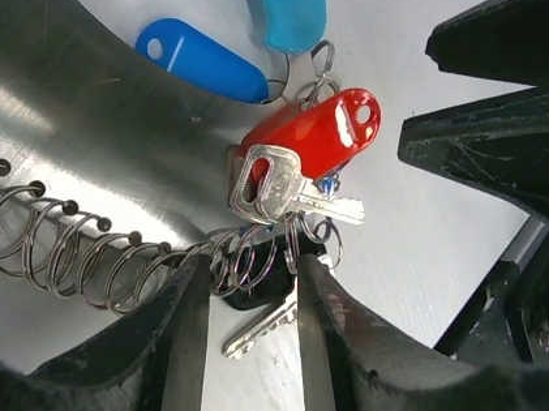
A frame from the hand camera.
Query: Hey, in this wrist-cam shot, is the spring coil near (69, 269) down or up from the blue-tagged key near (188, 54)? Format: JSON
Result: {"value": "down"}
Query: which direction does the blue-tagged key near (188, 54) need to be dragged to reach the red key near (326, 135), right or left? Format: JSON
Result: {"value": "right"}
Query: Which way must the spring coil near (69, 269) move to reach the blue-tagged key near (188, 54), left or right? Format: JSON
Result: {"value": "right"}
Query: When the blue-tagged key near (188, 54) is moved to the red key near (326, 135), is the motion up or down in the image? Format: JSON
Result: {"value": "down"}
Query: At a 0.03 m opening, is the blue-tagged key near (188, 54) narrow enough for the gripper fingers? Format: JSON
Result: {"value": true}
